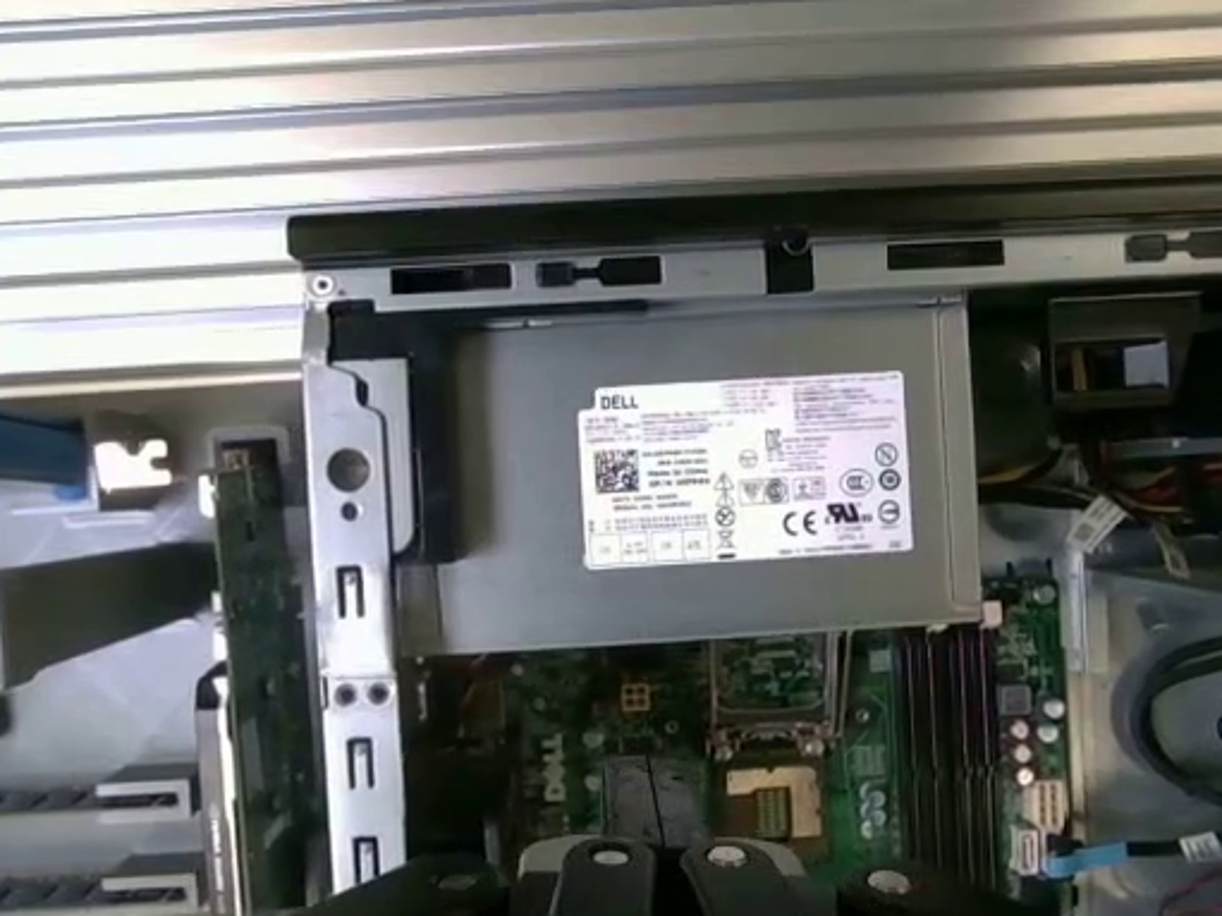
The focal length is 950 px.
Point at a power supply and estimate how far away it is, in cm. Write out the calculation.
Location: (749, 469)
Edges: (461, 489), (972, 459)
Size in pixels = √((972 - 461)² + (489 - 459)²) = 512 px
Real size ≈ 12.1 cm
Depth = focal length · real size / size in pixels = 950 · 12.1 / 512 = 22.5 cm
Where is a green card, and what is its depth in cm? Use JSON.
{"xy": [259, 704], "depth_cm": 31.6}
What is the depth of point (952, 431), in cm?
22.4
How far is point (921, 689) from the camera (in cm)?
36.4
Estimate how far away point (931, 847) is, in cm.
36.6
